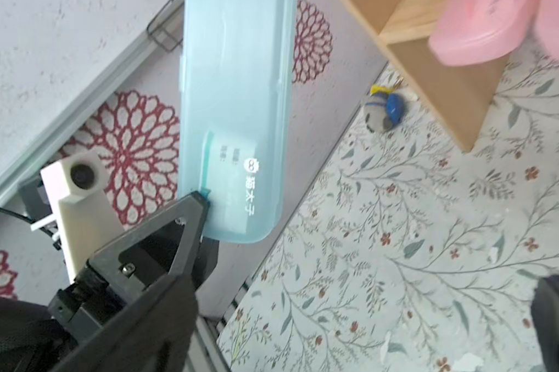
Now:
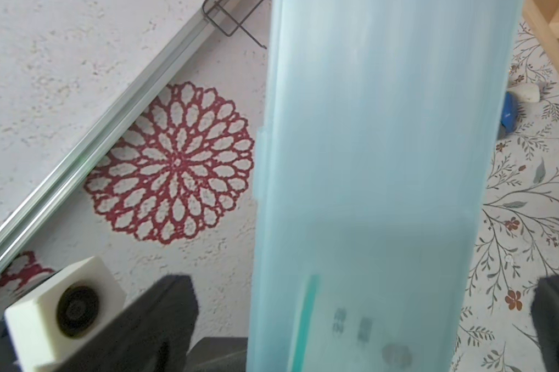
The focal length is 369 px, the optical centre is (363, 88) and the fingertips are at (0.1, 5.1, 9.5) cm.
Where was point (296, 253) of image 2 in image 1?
[200, 121]
